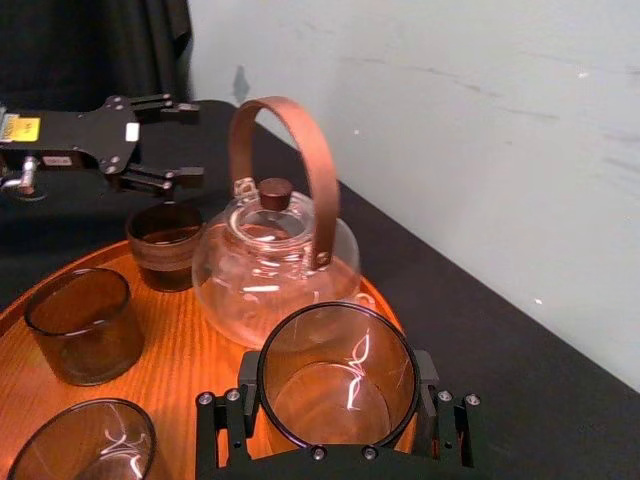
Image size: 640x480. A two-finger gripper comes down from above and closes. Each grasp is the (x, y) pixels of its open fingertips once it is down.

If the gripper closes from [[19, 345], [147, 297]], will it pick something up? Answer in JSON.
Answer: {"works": true}

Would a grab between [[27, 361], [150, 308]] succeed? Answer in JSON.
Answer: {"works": true}

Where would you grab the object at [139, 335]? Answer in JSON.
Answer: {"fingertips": [[21, 354], [150, 303]]}

